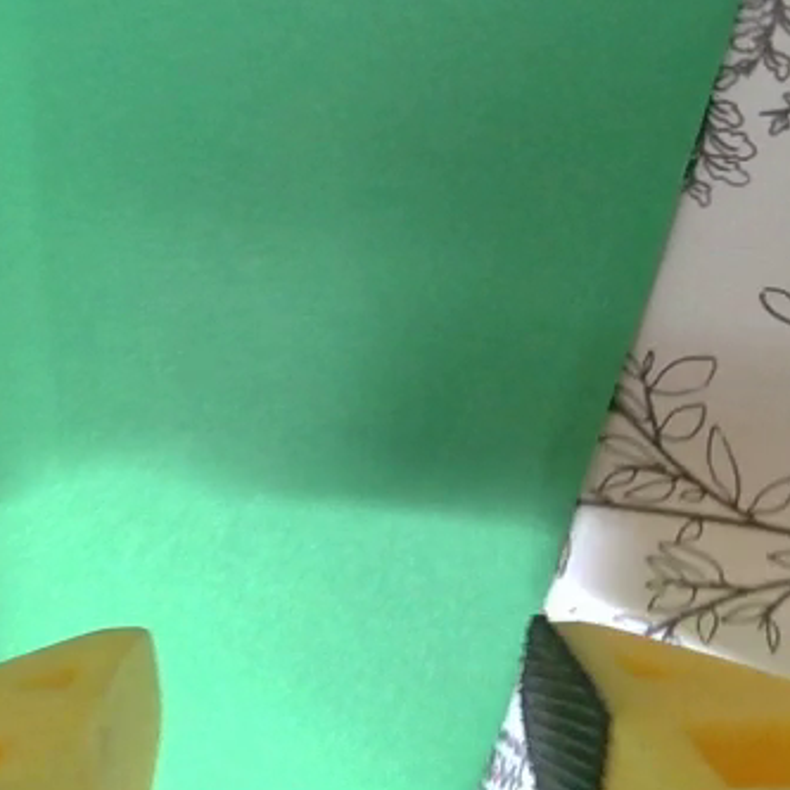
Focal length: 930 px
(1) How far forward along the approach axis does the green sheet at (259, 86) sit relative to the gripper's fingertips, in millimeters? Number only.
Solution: 27
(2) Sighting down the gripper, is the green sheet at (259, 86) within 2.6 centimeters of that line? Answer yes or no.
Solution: No
